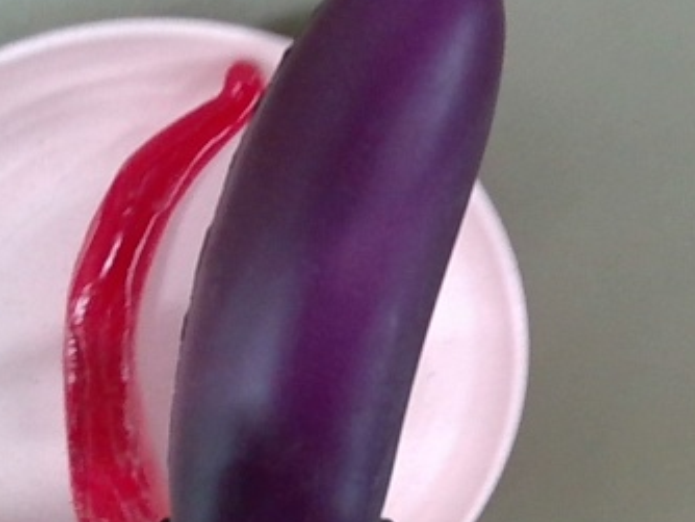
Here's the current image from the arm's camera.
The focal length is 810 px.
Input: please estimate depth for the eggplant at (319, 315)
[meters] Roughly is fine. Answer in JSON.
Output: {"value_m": 0.12}
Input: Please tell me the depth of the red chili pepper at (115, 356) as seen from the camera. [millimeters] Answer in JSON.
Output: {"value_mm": 222}
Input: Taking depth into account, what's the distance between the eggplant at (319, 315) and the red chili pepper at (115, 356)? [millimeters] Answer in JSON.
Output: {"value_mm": 122}
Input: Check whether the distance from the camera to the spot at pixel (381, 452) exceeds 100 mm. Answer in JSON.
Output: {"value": true}
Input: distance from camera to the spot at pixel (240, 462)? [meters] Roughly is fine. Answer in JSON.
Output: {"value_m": 0.12}
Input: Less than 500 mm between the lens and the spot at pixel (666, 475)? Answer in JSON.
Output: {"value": true}
